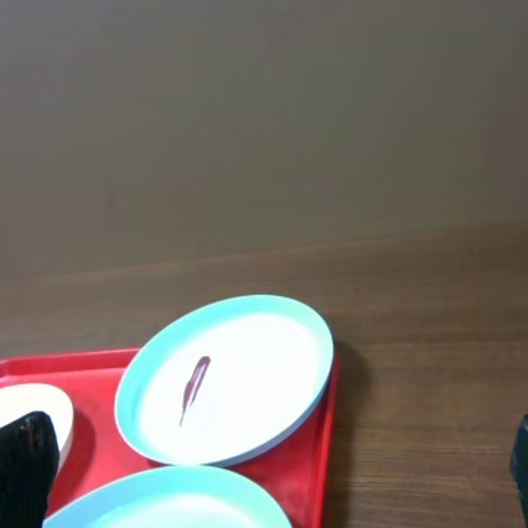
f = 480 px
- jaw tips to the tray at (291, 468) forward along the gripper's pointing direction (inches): 6.2
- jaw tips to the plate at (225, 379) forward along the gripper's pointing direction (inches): 9.9
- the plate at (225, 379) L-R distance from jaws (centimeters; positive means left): +5.2
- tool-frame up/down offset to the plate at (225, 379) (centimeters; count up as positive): -18.5
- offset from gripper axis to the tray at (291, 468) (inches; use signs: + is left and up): [-0.1, -7.2]
